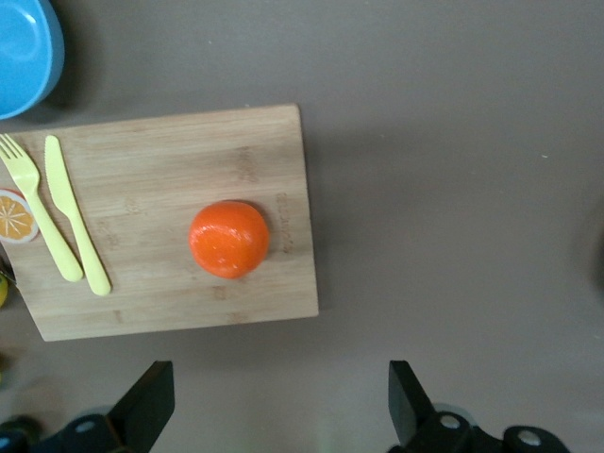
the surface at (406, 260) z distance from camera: 42 centimeters
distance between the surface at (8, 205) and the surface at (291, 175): 28 centimeters
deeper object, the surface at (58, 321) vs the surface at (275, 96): The surface at (58, 321)
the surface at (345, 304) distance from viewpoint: 44 centimeters
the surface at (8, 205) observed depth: 36 centimeters
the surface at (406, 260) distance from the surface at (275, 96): 23 centimeters
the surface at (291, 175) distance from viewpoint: 36 centimeters
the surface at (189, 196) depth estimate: 37 centimeters
